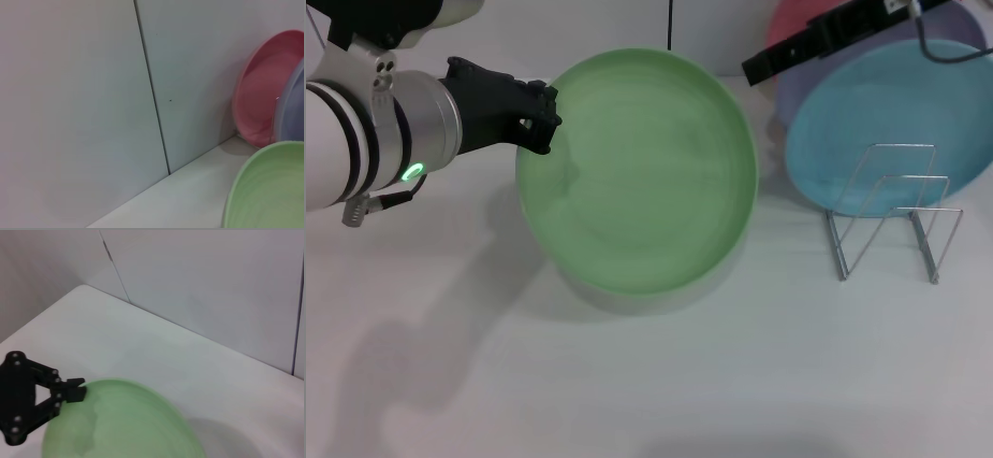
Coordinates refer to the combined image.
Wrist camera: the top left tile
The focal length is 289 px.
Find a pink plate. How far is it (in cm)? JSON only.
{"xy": [259, 104], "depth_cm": 51.4}
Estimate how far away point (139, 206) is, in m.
0.455
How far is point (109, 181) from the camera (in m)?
0.434
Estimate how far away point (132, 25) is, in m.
0.359
